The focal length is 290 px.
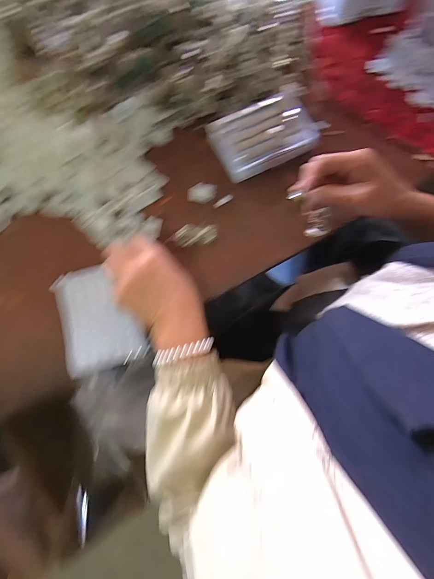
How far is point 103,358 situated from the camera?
37.8 cm

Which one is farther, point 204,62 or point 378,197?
point 204,62

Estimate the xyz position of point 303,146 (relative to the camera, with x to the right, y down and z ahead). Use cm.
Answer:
(13.0, -21.4, 43.4)

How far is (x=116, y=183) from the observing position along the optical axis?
1.405 ft

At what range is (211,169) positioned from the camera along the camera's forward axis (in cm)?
45.2

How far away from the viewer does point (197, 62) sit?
1.421ft

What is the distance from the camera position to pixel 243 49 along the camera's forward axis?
440mm

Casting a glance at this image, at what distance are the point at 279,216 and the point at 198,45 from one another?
0.279m

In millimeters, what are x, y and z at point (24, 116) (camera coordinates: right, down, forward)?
(-264, -237, 397)

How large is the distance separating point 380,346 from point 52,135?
0.463 m

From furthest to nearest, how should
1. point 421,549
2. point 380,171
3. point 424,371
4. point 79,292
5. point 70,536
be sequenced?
1. point 70,536
2. point 79,292
3. point 380,171
4. point 424,371
5. point 421,549

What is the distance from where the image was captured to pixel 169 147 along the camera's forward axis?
466 mm

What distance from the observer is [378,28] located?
19.00 inches

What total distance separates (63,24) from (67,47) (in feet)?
0.118

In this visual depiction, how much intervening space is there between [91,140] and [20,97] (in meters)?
0.102

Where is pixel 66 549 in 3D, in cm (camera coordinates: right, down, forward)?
(-38.7, 66.7, 74.3)

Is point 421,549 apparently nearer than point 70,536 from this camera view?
Yes

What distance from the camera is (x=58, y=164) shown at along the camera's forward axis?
0.419 metres

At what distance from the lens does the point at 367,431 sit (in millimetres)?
184

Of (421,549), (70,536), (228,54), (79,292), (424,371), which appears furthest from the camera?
(70,536)

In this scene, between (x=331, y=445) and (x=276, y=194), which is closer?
(x=331, y=445)

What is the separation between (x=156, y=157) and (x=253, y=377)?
1.232ft

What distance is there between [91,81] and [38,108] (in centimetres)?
8.5
